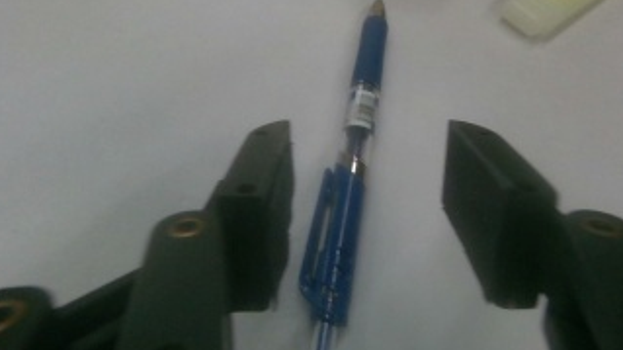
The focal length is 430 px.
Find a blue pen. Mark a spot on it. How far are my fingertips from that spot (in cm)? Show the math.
Where the fingertips would meet: at (364, 157), depth: about 11.4 cm
Blue pen: at (327, 274), depth: about 12.6 cm
Ahead = object depth - fingertip depth = 12.6 - 11.4 = 1.2 cm
Right of the fingertips: about -1.0 cm
Down from the fingertips: about 3.6 cm
Straight-line distance = sqrt(ahead^2 + right^2 + down^2) = sqrt(1.2^2 + (-1.0)^2 + 3.6^2) = 3.9 cm
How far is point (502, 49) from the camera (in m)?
0.198
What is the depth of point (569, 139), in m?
0.173
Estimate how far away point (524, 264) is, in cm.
7.5
